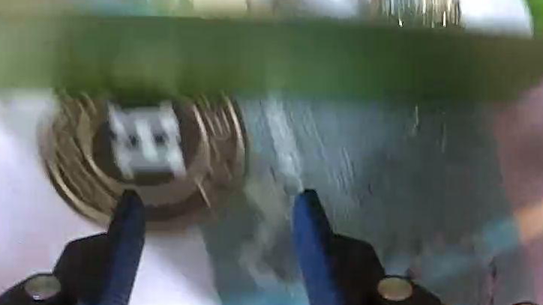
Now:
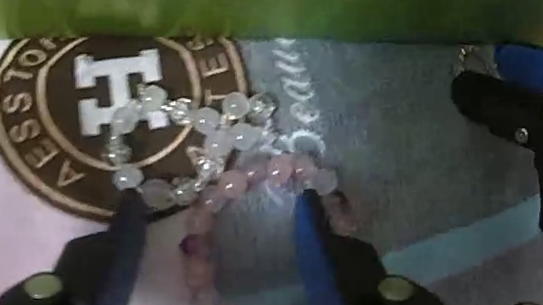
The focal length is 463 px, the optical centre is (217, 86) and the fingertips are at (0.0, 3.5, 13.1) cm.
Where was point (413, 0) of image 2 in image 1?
[380, 75]
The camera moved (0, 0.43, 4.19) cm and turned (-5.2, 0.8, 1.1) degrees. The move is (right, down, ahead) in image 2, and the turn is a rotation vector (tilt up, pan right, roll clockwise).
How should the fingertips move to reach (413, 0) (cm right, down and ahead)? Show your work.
Same point in image 1: (380, 75)
Lens distortion: too large to triangulate
Depth by eye: about 13.8 cm
Right of the camera: about 6.3 cm
Down from the camera: about -2.8 cm
From the fingertips = (right, down, depth) - fingertips = (6.3, -2.8, 13.8) - (0.0, 3.5, 13.1) = (6.3, -6.3, 0.7) cm
Between the fingers? no
